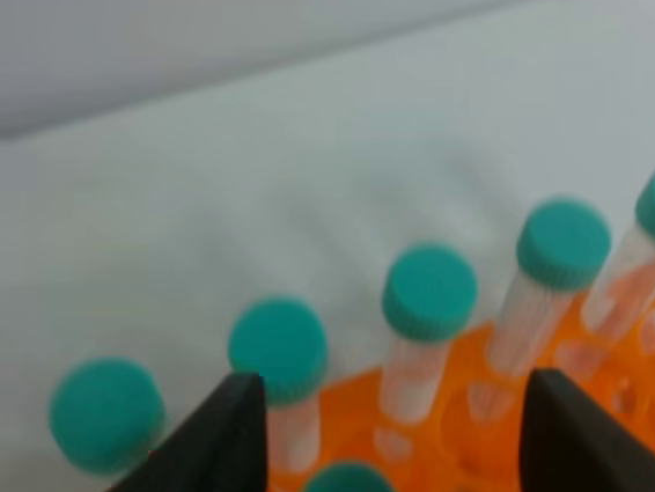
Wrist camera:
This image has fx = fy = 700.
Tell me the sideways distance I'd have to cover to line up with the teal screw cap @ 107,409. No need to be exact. Probably 2in to the left.
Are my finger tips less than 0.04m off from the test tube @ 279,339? Yes
